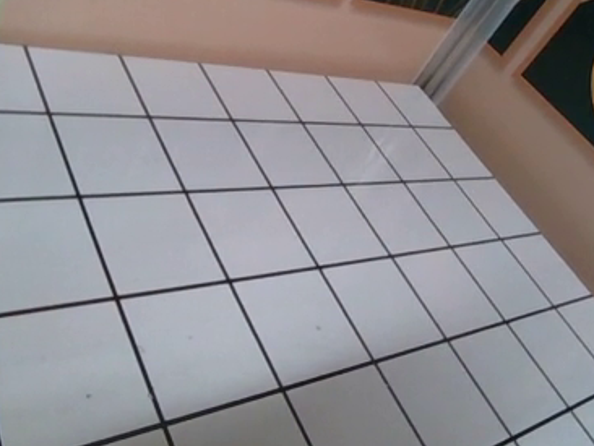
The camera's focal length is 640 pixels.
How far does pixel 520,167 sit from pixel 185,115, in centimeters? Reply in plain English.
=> approx 51.6 cm
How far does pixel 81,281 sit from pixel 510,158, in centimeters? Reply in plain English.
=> approx 67.8 cm
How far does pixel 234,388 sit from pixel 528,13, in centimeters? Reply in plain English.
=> approx 70.6 cm
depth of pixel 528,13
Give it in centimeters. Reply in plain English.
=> Estimated at 89.9 cm.
